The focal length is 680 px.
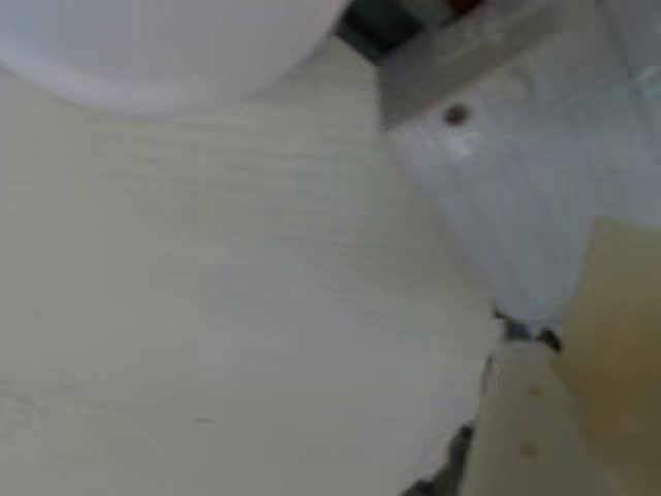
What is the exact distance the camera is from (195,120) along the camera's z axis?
24.4 centimetres

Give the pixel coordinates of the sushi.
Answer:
[615, 341]

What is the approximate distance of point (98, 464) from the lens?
325 millimetres

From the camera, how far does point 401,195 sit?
0.856 feet

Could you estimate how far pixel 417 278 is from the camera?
0.277m

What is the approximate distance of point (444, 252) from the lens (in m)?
0.272
